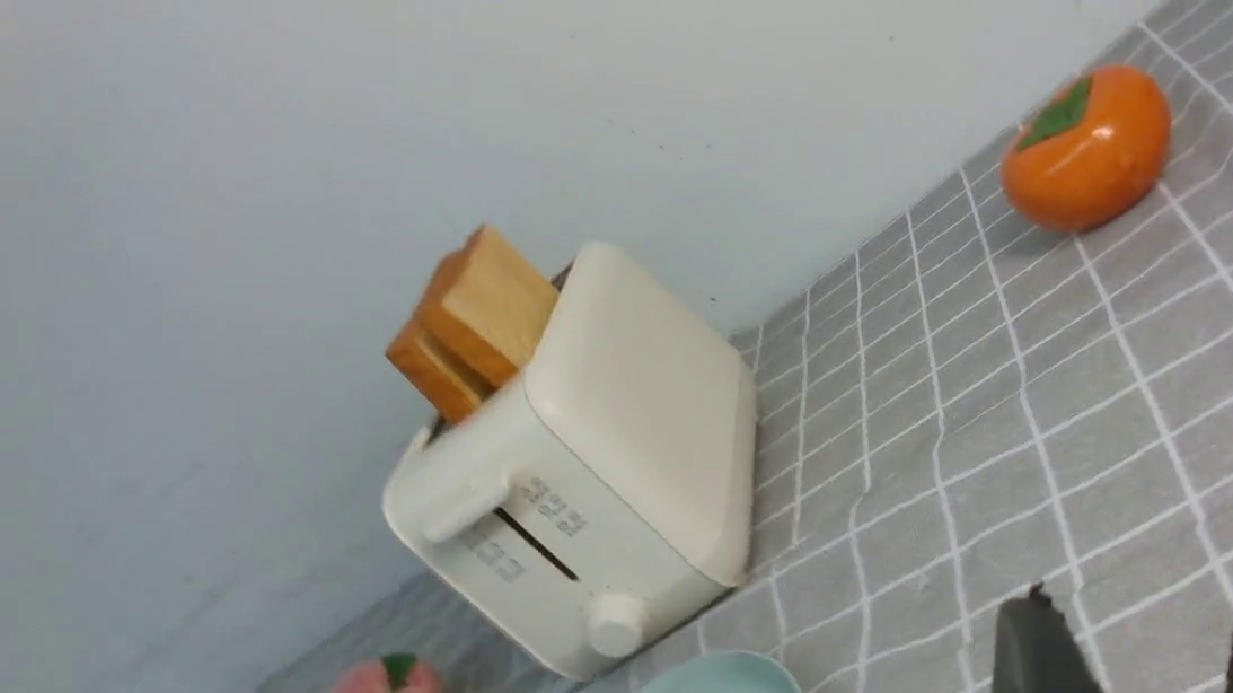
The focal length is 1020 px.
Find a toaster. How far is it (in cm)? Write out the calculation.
Position in the image: (569, 503)
Edge pixels: (503, 387), (728, 589)
Apparent span = √((728 − 503)² + (589 − 387)²) = 302 px
Actual span ≈ 15.6 cm
Depth = focal length × actual span / apparent span = 1020 × 15.6 / 302 = 52.7 cm
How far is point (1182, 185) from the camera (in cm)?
52.6
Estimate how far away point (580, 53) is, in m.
0.73
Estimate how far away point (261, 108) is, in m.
0.76
